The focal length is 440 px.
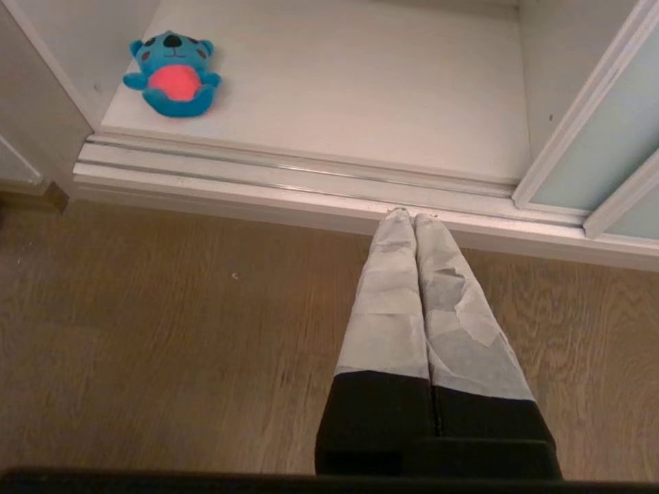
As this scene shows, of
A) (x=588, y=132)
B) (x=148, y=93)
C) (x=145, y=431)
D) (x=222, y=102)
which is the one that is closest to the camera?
(x=588, y=132)

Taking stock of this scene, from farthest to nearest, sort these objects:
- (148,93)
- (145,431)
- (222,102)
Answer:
(222,102)
(148,93)
(145,431)

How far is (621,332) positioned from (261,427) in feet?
1.959

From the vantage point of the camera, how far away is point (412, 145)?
0.759m

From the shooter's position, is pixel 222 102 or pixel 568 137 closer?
pixel 568 137

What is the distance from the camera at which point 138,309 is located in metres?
0.714

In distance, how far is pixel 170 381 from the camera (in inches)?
26.29

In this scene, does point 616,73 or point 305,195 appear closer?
point 616,73

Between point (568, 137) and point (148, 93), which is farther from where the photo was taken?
point (148, 93)

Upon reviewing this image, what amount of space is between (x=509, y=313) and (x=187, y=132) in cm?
61.5

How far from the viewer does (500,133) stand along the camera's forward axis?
0.773m

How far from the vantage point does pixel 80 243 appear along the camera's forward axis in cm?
76.3

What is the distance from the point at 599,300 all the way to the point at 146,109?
33.17 inches

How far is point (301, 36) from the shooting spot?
86.8cm

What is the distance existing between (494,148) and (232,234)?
47.9cm

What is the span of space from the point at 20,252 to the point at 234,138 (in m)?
0.387

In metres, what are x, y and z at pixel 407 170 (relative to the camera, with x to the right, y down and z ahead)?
(0.133, -0.129, 0.744)

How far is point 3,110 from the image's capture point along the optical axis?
610mm

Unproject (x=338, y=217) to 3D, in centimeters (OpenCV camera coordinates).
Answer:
(1.7, -4.8, 74.3)

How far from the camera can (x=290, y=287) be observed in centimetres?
73.0

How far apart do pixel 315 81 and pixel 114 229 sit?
43.2 cm

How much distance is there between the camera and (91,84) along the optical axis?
0.740 meters

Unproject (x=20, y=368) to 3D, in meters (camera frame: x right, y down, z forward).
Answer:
(-0.442, 0.176, 0.676)
